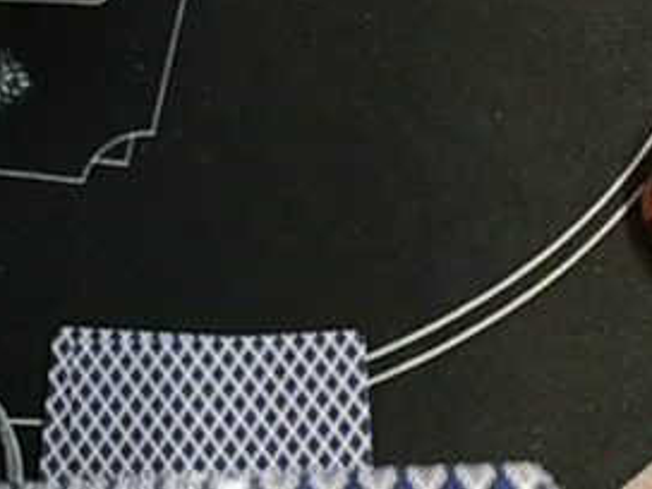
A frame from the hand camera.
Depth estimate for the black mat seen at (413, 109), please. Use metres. ~0.189 meters
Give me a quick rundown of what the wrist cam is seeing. A black surface with thin pale line markings fills most of the view, including a double curved line and part of a notched outline at top left. Face-down playing cards with a blue and white lattice back sit at the bottom edge. A bit of something reddish is cut off at the right edge.
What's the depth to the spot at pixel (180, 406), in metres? ~0.161 meters
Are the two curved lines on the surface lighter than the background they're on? Yes, they're pale lines on a black background.
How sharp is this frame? It's a bit soft and grainy, with fine detail blurred.
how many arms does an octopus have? Eight
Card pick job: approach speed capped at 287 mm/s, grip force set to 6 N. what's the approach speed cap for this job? The approach speed is capped at 287 mm/s.
